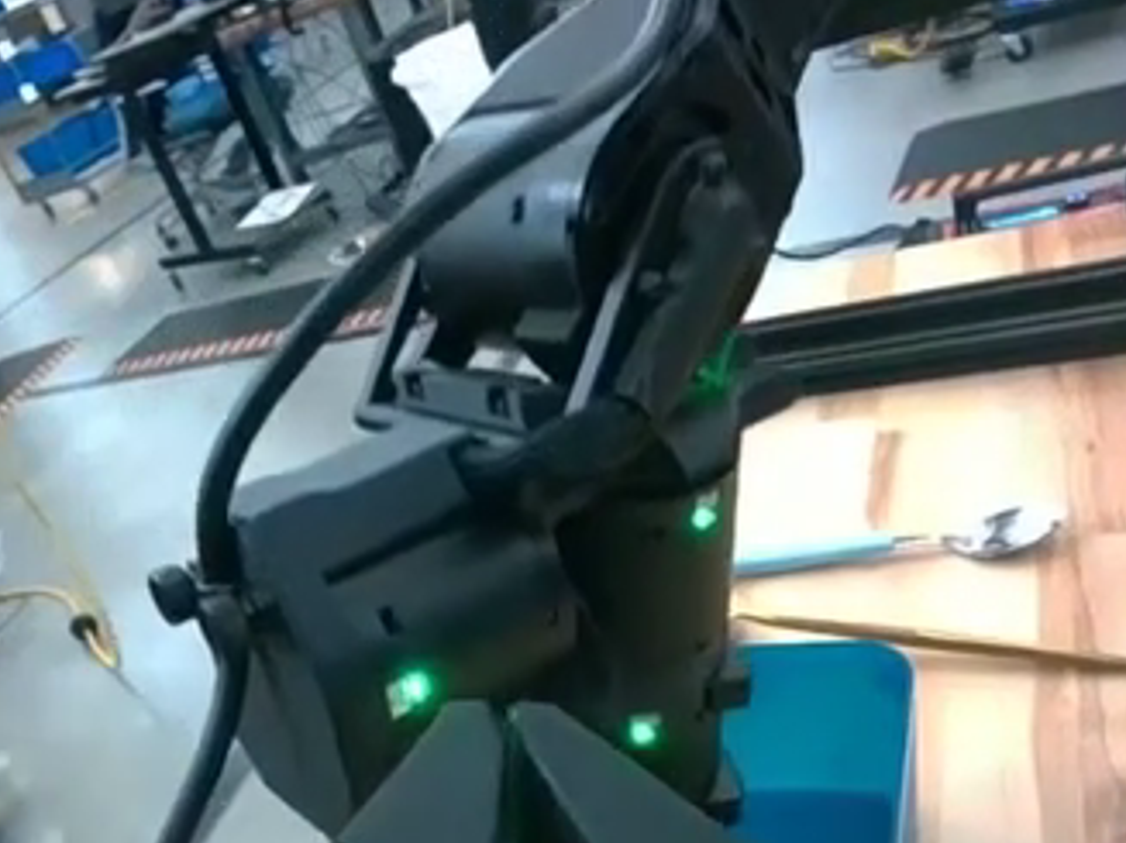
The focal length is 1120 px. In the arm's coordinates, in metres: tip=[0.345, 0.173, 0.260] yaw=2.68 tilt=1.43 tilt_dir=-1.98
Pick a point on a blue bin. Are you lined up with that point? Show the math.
Blue bin: at (817, 744)
Spot straight below the gripper: below the picture
Error right in the picture ≈ 0.059 m
Error up in the picture ≈ 0.238 m
Picture right, in the arm's axes = (cos(yaw), sin(yaw)) = (cos(2.68), sin(2.68)) = (-0.895, 0.445)
Picture up, in the arm's axes = (-sin(yaw), cos(yaw)) = (-0.445, -0.895)
Move = error right × picture right + error up × picture up = 0.059 × (-0.895, 0.445) + 0.238 × (-0.445, -0.895) = (-0.159, -0.187) m
Target = tip + move = (0.345, 0.173) + (-0.159, -0.187) = (0.186, -0.014) m
Length of the move = √((-0.159)² + (-0.187)²) = 0.245 m
Lined up (within 0.02 m)? 0.245 ≥ 0.02, so no
